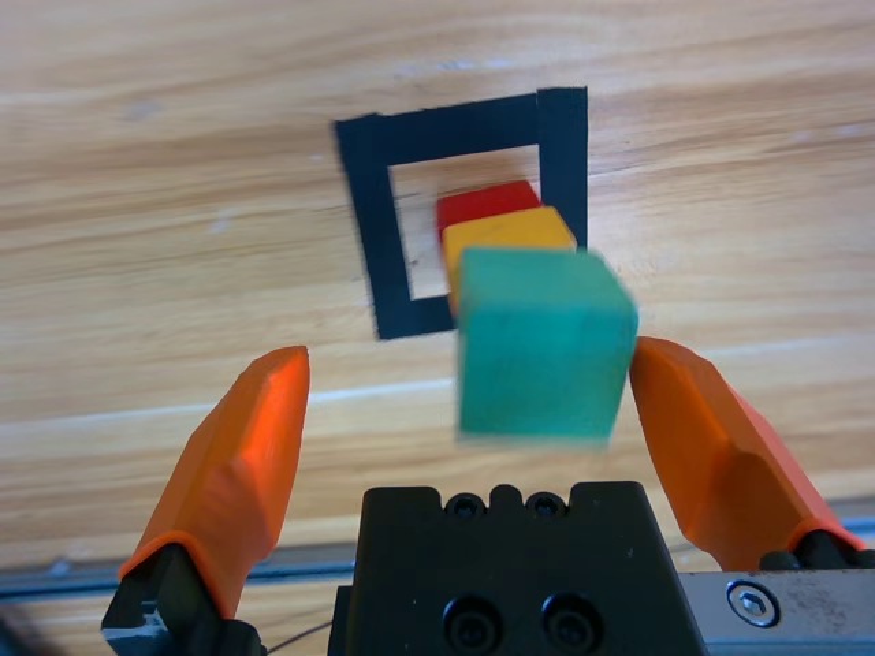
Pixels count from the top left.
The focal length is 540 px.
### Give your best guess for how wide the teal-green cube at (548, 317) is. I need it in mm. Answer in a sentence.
To grasp the teal-green cube at (548, 317), the gripper must open about 41 mm.

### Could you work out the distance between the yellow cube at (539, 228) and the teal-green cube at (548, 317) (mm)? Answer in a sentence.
The yellow cube at (539, 228) and the teal-green cube at (548, 317) are 63 mm apart.

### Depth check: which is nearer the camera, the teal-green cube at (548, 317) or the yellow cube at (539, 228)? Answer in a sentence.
In the depth comparison of the teal-green cube at (548, 317) and the yellow cube at (539, 228), the closer one is the teal-green cube.

